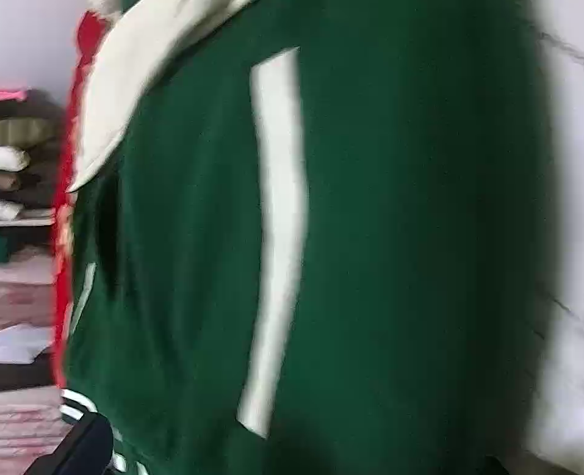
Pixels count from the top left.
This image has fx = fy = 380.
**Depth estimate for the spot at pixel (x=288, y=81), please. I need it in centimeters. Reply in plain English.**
The spot at pixel (x=288, y=81) is at a depth of 15.0 centimetres.

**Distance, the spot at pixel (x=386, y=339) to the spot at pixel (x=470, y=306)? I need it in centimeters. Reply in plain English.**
From the spot at pixel (x=386, y=339) to the spot at pixel (x=470, y=306) it is 2.5 centimetres.

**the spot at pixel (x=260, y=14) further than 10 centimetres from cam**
Yes

